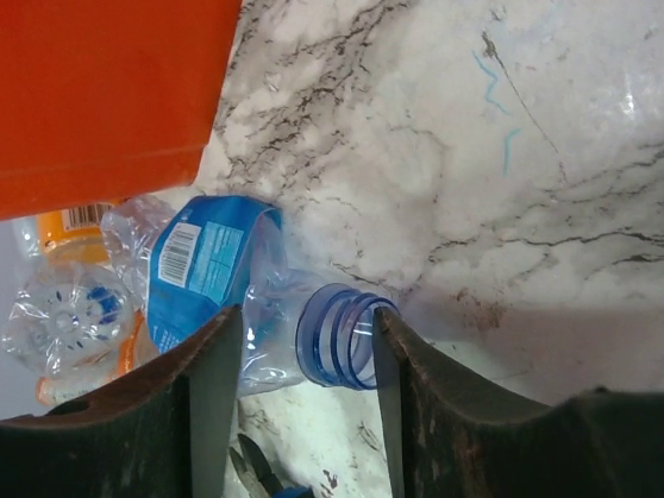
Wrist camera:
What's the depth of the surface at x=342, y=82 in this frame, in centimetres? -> 16.3 cm
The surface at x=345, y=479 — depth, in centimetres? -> 21.0 cm
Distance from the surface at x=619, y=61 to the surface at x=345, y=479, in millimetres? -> 191 mm
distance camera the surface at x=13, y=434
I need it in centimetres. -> 4.2 cm
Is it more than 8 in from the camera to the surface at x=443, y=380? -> no
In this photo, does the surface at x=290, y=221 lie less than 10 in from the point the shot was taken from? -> yes
